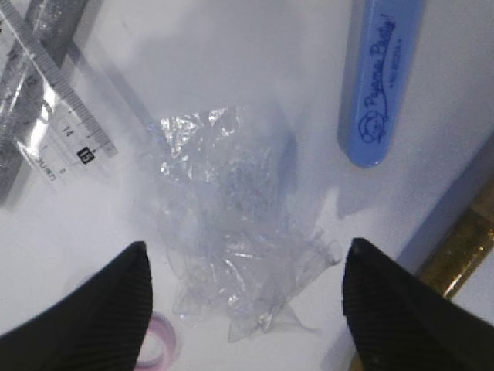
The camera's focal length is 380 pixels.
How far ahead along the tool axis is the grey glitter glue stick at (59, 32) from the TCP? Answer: 4.1 cm
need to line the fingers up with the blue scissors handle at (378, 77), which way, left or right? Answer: right
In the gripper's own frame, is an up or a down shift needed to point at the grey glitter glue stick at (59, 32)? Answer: up
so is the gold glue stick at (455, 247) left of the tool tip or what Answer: no
